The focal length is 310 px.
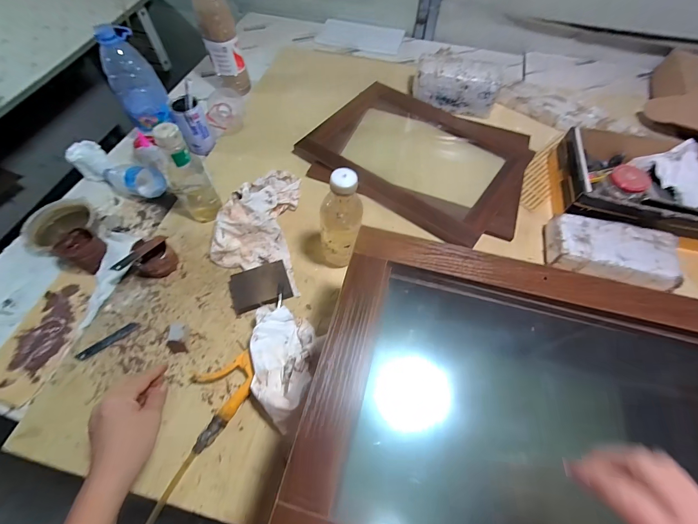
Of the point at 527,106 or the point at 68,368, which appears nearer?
the point at 68,368

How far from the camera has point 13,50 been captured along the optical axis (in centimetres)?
99.4

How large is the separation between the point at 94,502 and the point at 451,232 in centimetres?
64.6

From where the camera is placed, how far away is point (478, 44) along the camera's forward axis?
1075 millimetres

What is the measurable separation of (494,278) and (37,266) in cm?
82.4

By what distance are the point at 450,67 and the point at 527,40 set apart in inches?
19.33

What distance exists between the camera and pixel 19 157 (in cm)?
116.4

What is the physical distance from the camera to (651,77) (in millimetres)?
1001

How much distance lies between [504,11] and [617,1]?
346mm

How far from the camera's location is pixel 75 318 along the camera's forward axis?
555 mm

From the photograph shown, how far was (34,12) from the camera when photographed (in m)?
1.086

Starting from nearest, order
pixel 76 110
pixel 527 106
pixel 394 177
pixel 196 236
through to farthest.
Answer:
pixel 196 236, pixel 394 177, pixel 527 106, pixel 76 110

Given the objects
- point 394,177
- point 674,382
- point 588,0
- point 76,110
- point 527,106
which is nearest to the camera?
point 674,382

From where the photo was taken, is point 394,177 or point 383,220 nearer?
point 383,220

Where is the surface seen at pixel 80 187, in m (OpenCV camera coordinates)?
(-0.630, -0.176, 0.723)

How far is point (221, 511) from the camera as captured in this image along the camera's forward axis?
16.37 inches

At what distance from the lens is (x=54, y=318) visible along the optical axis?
56.1 centimetres

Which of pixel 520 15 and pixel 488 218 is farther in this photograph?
pixel 520 15

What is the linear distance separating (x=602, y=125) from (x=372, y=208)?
2.188 ft

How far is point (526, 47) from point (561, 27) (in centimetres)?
10.5

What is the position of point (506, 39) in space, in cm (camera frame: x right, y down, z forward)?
(54.0, -76.5, 105.6)

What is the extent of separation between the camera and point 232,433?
0.459m

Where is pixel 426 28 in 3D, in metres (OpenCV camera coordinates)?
(0.269, -0.808, 1.064)
